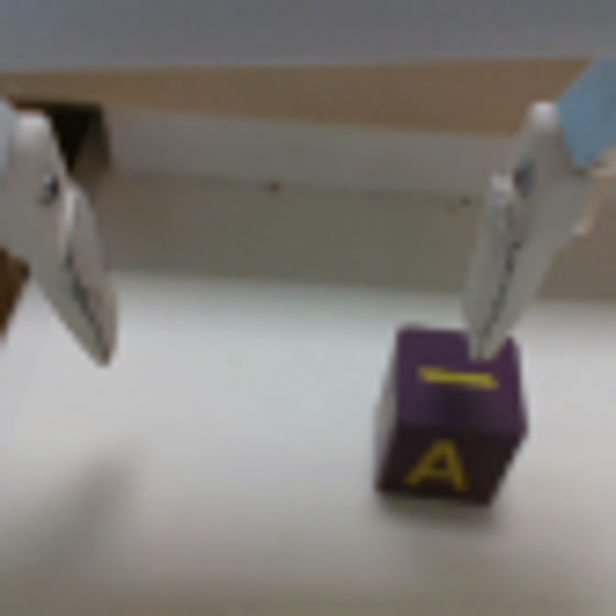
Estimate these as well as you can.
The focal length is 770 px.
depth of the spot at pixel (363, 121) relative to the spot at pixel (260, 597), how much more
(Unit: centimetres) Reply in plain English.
Around 4.2 centimeters deeper.
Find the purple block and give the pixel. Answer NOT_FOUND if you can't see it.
(451, 414)
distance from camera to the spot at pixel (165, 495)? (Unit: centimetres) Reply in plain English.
Its depth is about 21.5 centimeters.
